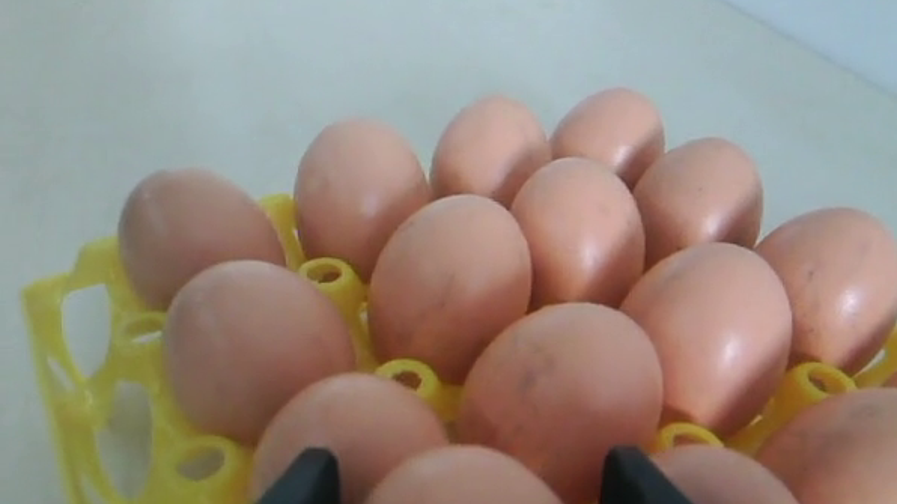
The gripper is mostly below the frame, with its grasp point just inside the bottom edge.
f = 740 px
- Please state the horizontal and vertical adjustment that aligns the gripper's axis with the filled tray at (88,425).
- left 99 millimeters / down 24 millimeters
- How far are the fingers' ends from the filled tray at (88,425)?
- around 123 millimeters
